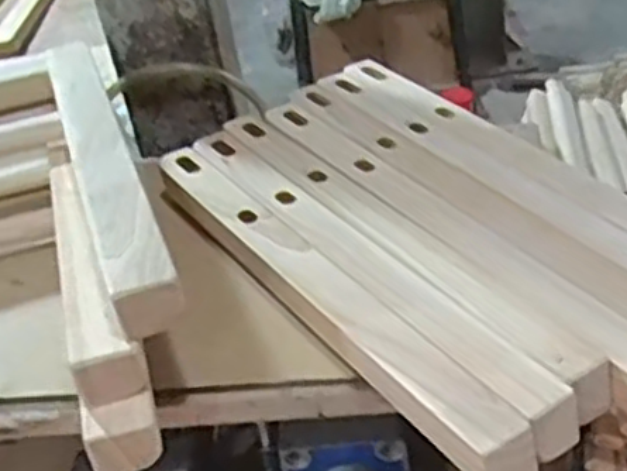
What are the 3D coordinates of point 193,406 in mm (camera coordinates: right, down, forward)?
(-76, 109, 583)

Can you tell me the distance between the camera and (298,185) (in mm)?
694

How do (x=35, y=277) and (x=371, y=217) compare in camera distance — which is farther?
(x=35, y=277)

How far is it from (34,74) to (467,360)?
0.496m

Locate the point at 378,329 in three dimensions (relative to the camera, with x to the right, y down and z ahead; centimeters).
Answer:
(3.9, 5.6, 54.0)

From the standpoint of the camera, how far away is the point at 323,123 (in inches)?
30.18

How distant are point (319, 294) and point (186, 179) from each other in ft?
0.668

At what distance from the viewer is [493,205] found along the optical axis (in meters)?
0.635

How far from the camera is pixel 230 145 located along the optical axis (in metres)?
0.763

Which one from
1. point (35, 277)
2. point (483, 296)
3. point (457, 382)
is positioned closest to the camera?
point (457, 382)

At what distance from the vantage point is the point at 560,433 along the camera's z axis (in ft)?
1.569

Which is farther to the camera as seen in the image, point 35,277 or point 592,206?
point 35,277

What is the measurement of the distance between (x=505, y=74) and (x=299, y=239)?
83.04 inches

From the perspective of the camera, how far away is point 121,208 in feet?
1.921

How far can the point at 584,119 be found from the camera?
0.835 metres

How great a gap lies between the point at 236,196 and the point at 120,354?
0.700ft

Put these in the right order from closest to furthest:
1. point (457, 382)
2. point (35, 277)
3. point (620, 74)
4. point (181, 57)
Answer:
point (457, 382)
point (35, 277)
point (181, 57)
point (620, 74)

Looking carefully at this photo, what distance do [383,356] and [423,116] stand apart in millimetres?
292

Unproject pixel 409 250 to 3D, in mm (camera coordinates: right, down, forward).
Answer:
(64, 10, 602)

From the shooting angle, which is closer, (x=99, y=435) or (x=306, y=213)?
(x=99, y=435)

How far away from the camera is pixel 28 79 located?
2.647 feet

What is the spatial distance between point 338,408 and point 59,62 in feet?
1.372

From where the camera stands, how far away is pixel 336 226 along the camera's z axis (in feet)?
2.097
